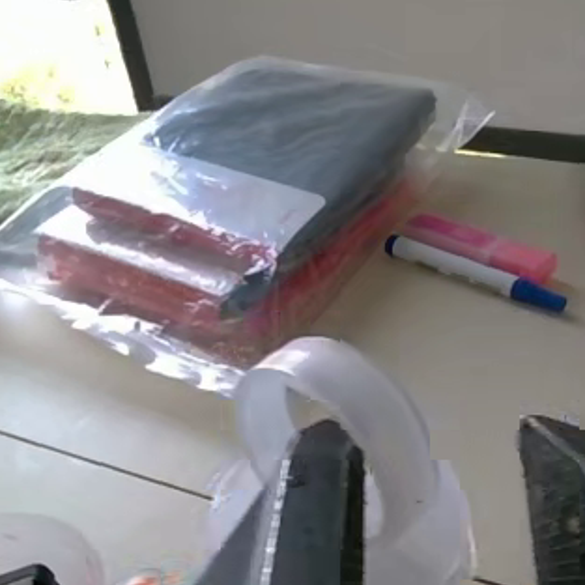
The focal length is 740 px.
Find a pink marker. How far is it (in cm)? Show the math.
Position in the image: (503, 255)
Opposite edges: (407, 222), (554, 271)
Size in pixels = √((554 - 407)² + (271 - 222)²) = 155 px
Real size ≈ 9.8 cm
Depth = focal length · real size / size in pixels = 740 · 9.8 / 155 = 46.8 cm
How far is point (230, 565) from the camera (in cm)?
6.8
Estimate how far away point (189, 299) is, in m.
0.407
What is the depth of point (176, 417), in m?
0.385
